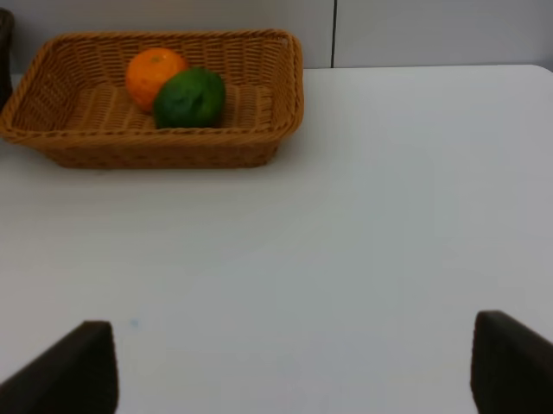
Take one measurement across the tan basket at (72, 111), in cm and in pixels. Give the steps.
Actual span: about 29.7 cm
Edges: (8, 103), (303, 97)
Apparent span = sqrt((303 - 8)^2 + (103 - 97)^2) = 295 px
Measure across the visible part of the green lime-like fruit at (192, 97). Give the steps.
Actual span: about 7.0 cm
Edges: (155, 98), (224, 97)
Apparent span = sqrt((224 - 155)^2 + (98 - 97)^2) = 69 px
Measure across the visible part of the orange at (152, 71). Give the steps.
Actual span: about 6.9 cm
Edges: (131, 96), (171, 50)
Apparent span = sqrt((171 - 131)^2 + (96 - 50)^2) = 61 px
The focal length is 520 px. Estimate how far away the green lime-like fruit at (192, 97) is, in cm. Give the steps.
Depth = focal length * actual span / apparent span = 520 * 7.0 / 69 = 52.8 cm
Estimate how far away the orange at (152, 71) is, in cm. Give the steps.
Depth = focal length * actual span / apparent span = 520 * 6.9 / 61 = 58.8 cm
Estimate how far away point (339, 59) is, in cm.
67.2
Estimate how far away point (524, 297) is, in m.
0.435
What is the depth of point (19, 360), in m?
0.410
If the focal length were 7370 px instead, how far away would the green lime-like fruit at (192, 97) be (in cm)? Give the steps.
Depth = focal length * actual span / apparent span = 7370 * 7.0 / 69 = 747.7 cm
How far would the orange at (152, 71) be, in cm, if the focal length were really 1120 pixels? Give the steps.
Depth = focal length * actual span / apparent span = 1120 * 6.9 / 61 = 126.7 cm
